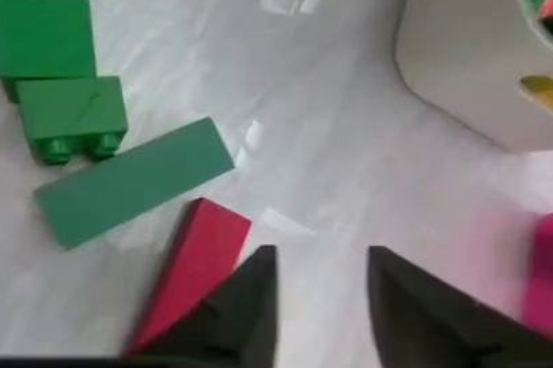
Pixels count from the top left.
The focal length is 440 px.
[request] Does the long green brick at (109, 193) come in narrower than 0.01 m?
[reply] no
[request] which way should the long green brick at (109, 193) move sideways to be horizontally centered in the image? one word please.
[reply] right
